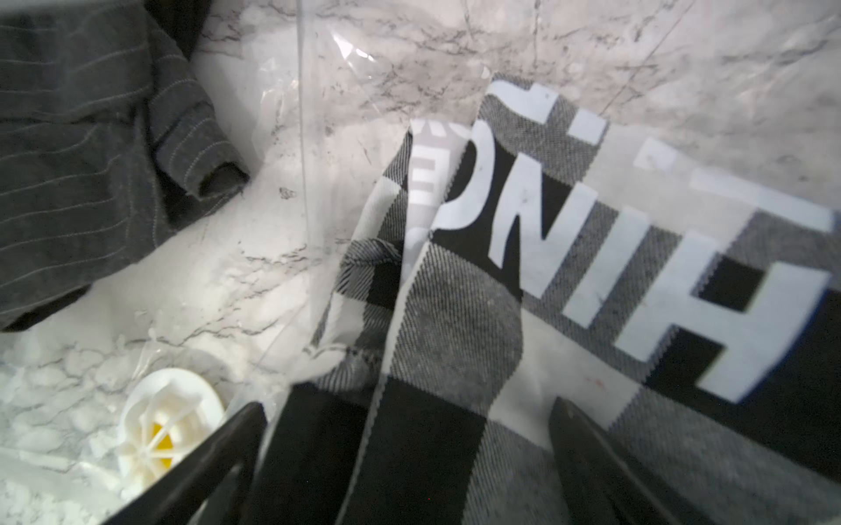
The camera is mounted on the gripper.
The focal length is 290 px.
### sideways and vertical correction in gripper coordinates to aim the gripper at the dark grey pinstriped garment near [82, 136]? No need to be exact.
Left: 137 millimetres, then up: 75 millimetres.

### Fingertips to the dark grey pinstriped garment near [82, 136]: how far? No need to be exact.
Roughly 169 millimetres.

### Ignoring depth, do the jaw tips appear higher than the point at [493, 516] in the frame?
Yes.

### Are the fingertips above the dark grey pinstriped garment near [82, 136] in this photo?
No.

